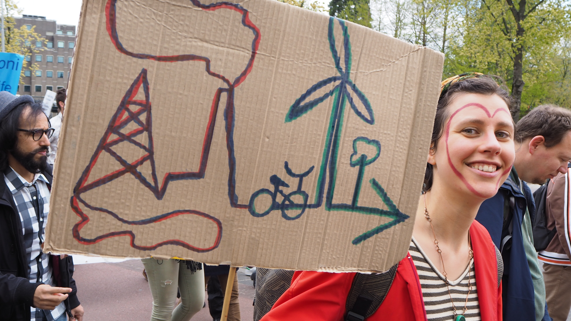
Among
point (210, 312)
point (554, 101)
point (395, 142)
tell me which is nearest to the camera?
point (395, 142)

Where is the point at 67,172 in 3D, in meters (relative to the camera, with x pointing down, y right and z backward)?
(0.03, -0.48, -1.06)

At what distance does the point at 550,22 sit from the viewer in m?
17.2

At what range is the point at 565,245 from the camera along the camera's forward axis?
411 centimetres

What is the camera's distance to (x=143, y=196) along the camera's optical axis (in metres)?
1.12

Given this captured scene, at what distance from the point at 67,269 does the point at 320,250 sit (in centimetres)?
204

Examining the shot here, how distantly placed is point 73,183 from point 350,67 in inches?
28.2

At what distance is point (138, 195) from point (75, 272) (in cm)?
582

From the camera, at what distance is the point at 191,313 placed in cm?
388

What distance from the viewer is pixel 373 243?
4.27 feet

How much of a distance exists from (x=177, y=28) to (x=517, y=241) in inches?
73.3

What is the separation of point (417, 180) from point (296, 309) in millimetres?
502

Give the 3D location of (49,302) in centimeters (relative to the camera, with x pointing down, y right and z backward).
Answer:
(69, -115, -232)

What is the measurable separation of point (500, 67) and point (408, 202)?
21.0 metres

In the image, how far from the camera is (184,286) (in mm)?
3785

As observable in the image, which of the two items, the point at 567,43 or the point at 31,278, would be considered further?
the point at 567,43

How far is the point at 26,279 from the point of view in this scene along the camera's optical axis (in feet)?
7.77

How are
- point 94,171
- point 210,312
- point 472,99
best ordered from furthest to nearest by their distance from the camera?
1. point 210,312
2. point 472,99
3. point 94,171

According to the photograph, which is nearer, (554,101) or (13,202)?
(13,202)

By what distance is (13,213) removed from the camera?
242cm

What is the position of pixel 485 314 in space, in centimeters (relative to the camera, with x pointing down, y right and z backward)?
(50, 65, -158)

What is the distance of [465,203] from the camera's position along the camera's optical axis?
161 centimetres
